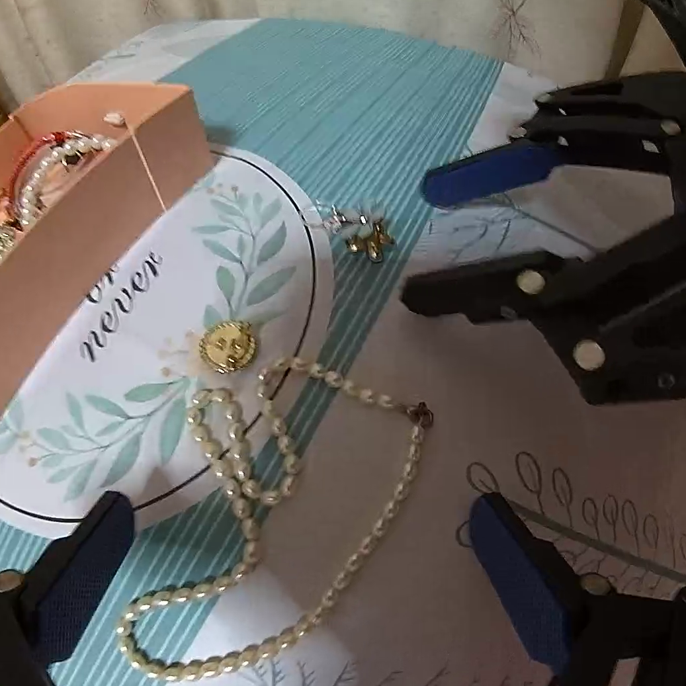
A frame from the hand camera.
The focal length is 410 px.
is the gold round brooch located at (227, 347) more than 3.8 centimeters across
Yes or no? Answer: No
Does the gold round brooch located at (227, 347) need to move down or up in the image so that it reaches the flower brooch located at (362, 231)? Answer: up
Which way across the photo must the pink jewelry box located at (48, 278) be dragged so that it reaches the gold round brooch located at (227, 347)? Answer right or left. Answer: right
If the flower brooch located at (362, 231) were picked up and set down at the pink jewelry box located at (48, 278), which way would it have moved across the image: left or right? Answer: left
